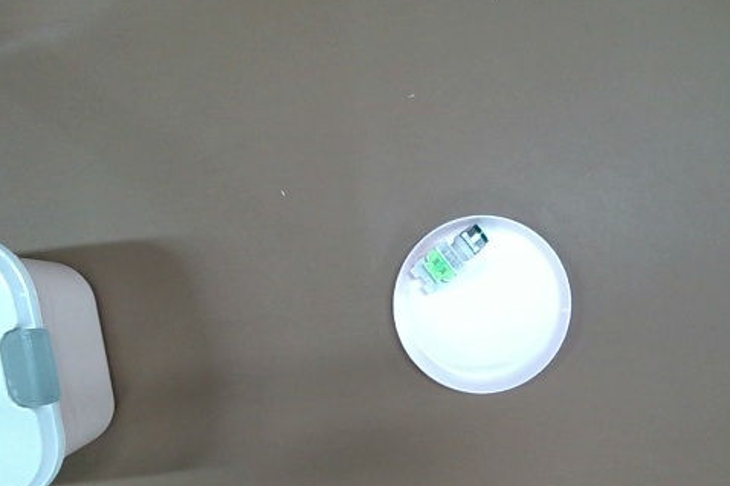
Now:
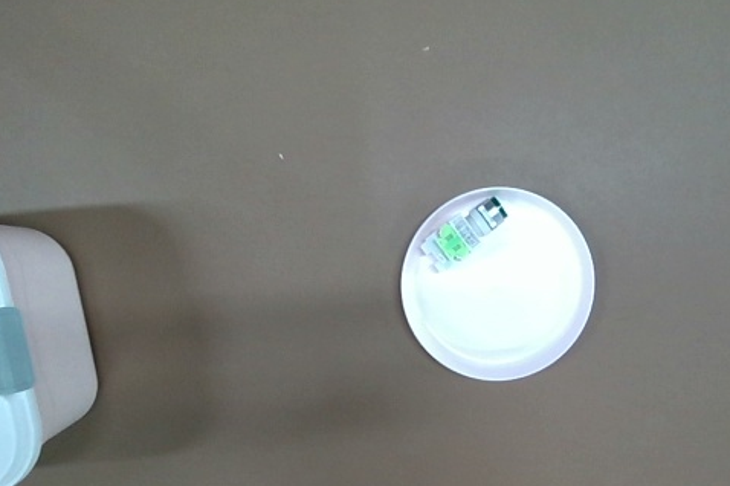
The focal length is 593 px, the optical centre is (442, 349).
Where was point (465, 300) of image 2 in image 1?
[452, 319]
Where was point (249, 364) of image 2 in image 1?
[254, 383]
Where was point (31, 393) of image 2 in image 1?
[56, 407]
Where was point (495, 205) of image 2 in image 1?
[477, 232]
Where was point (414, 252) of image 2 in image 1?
[405, 277]
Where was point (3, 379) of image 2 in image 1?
[33, 393]
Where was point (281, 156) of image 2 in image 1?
[283, 193]
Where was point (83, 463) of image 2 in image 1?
[99, 480]
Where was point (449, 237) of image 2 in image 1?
[436, 261]
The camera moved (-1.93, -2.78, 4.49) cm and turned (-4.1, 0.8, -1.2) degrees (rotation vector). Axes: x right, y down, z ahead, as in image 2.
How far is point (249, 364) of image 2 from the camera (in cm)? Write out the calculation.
Match in image 1: (254, 383)
Lens distortion: small
Corrected for the turn = (254, 383) rotated by (4.1, -0.8, 1.2) degrees = (245, 337)
Disparity in y = 337 - 364 = -27 px
Pixels from centre = 337 - 349 = -12 px
Depth = (focal length × move down - pixels from centre × move ahead) / disparity = (593 × (-2.78) - (-12) × 4.49) / (-27) = (-1648.54 - (-53.88)) / (-27) = -1594.66 / (-27) = 59.1 cm
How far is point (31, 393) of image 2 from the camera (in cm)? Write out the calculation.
Match in image 1: (56, 407)
Lens distortion: small
Corrected for the turn = (56, 407) rotated by (4.1, -0.8, 1.2) degrees = (45, 357)
Disparity in y = 357 - 393 = -36 px
Pixels from centre = 357 - 349 = 8 px
Depth = (focal length × move down - pixels from centre × move ahead) / disparity = (593 × (-2.78) - 8 × 4.49) / (-36) = (-1648.54 - 35.92) / (-36) = -1684.46 / (-36) = 46.8 cm
